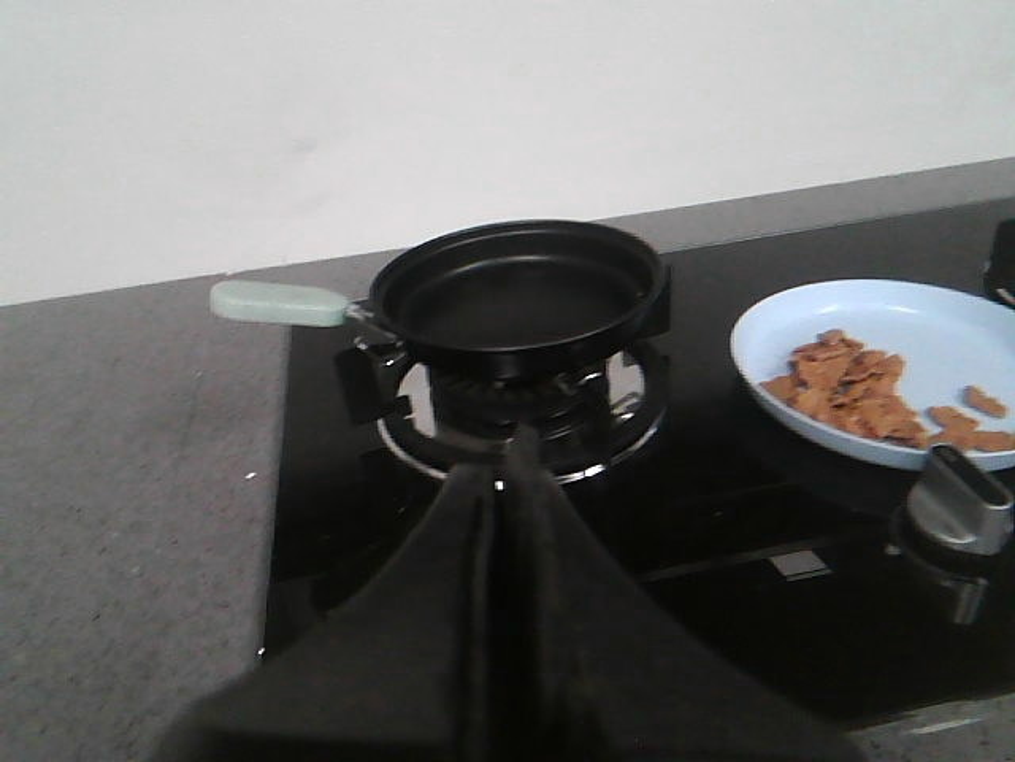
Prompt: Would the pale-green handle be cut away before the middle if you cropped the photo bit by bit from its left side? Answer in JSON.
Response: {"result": "yes"}

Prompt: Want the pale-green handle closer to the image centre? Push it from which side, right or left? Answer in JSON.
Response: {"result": "left"}

